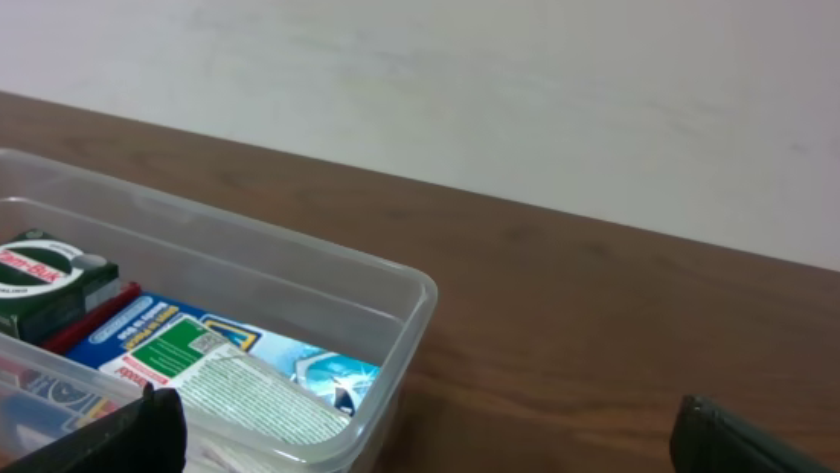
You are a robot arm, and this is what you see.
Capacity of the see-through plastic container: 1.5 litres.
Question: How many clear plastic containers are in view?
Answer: There is one clear plastic container.

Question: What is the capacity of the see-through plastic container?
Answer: The see-through plastic container has a capacity of 1.5 litres.

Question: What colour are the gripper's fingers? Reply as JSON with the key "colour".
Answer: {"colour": "black"}

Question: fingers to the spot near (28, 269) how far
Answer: 0.271 m.

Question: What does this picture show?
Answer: A clear plastic container holding several small packages sits on a brown wooden surface in front of a pale wall, with the dark tips of a gripper at the bottom edge.

